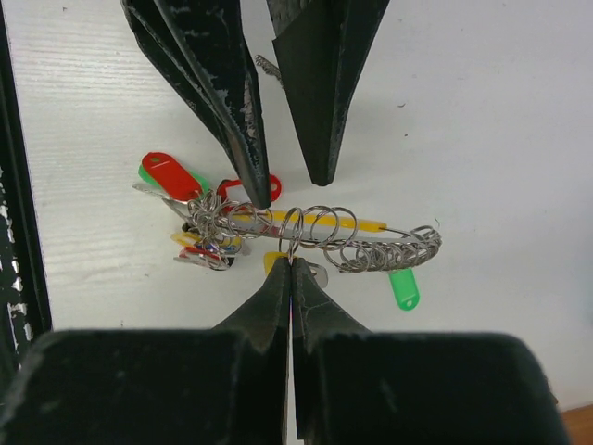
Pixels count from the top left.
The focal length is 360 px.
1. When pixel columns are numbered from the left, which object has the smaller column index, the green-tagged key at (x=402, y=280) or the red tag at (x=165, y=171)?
the red tag
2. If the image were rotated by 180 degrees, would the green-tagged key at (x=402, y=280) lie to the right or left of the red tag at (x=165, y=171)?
left
